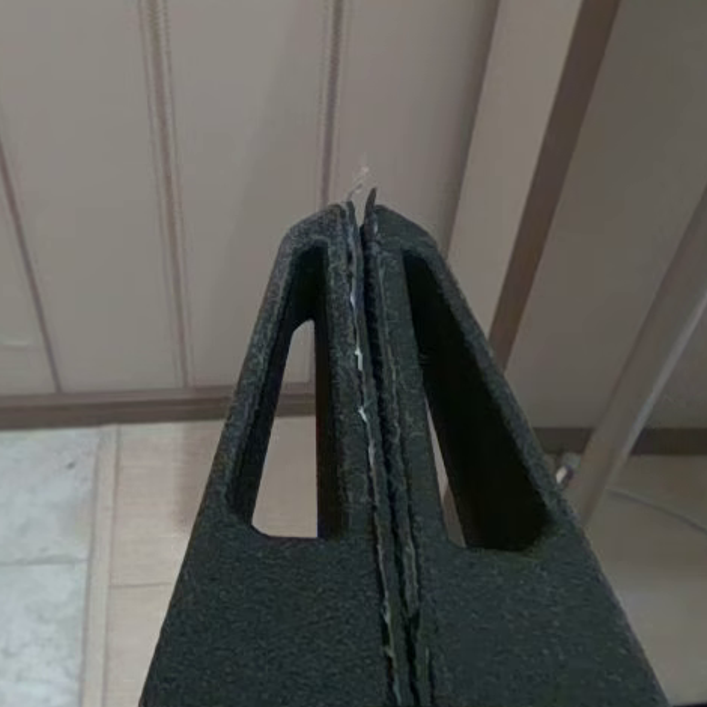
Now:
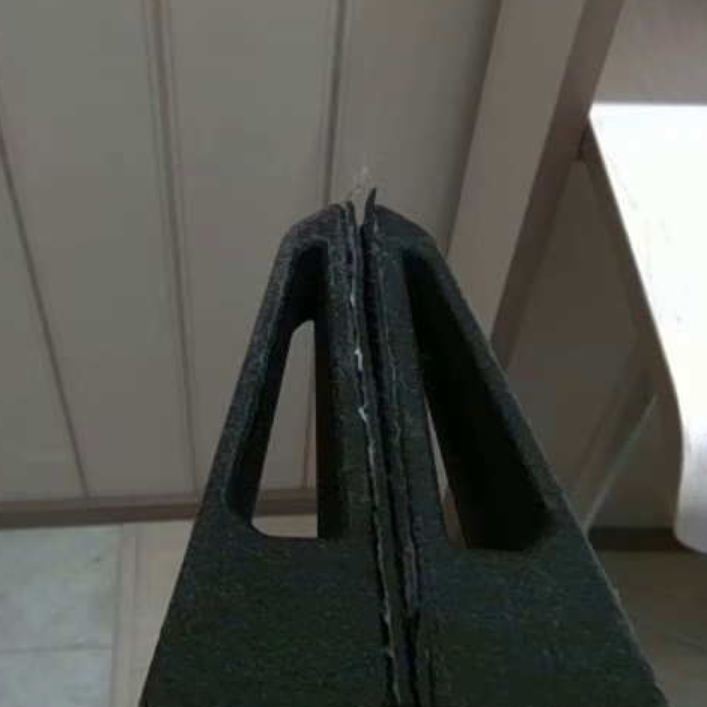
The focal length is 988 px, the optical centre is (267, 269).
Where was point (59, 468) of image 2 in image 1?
[26, 352]
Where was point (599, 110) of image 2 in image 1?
out of view
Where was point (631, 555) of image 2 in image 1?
[689, 459]
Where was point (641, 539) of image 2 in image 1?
[703, 441]
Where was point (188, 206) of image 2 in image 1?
out of view
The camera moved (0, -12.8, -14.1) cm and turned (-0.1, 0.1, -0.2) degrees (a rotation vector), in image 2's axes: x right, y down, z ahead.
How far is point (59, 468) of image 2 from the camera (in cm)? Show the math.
In image 1: (26, 352)
Lens distortion: small
Corrected for the turn = (26, 352) rotated by (0.1, -0.1, 0.2) degrees = (24, 349)
Disparity in y = 349 − 468 = -119 px
Pixels from centre = 349 − 269 = 80 px
Depth = (focal length × move down − pixels from centre × move ahead) ÷ disparity = (988 × (-12.8) − 80 × (-14.1)) ÷ (-119) = (-12646.4 − (-1128)) ÷ (-119) = -11518.4 ÷ (-119) = 96.8 cm
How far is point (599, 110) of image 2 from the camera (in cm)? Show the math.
In image 1: out of view, so can't triangulate
Estimated depth ≈ 46.0 cm
